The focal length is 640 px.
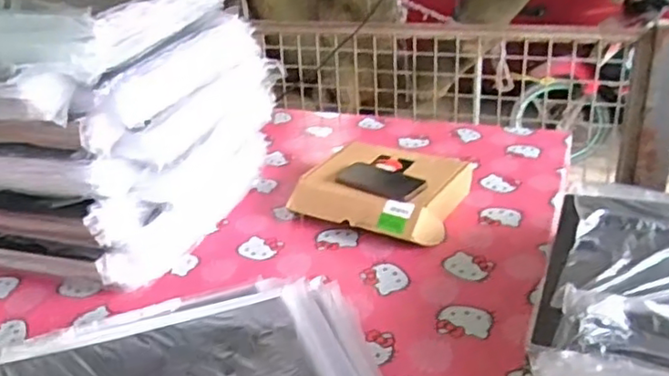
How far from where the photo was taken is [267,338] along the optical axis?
2.625 ft

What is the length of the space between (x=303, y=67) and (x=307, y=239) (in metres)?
0.822

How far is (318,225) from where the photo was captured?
4.073 feet

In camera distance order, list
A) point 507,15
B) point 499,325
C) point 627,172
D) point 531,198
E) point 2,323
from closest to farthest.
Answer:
point 499,325 → point 2,323 → point 531,198 → point 627,172 → point 507,15

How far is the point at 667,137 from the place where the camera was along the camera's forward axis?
153.5cm

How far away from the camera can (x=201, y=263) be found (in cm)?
117.8

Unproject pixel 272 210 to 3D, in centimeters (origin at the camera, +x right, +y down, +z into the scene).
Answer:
(-12.8, 4.6, 132.6)

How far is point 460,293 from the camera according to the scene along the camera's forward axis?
3.368 feet

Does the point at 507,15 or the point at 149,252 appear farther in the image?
the point at 507,15

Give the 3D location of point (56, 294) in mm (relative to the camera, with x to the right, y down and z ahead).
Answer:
(-484, 185, 1113)

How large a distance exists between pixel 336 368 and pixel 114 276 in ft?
1.559

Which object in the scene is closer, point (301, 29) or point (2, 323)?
point (2, 323)

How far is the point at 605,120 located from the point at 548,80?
0.175 metres

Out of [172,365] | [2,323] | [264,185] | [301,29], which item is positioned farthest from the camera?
[301,29]

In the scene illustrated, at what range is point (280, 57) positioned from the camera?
1882 mm

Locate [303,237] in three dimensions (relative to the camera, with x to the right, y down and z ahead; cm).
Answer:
(-6.0, 9.5, 121.9)

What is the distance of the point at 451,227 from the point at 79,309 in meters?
0.676

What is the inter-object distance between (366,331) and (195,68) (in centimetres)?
55.2

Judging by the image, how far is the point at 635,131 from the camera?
5.132 ft

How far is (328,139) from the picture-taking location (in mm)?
1718

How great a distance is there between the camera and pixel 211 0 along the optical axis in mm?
1200

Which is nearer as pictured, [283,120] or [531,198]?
[531,198]

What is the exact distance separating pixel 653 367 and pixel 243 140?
35.11 inches
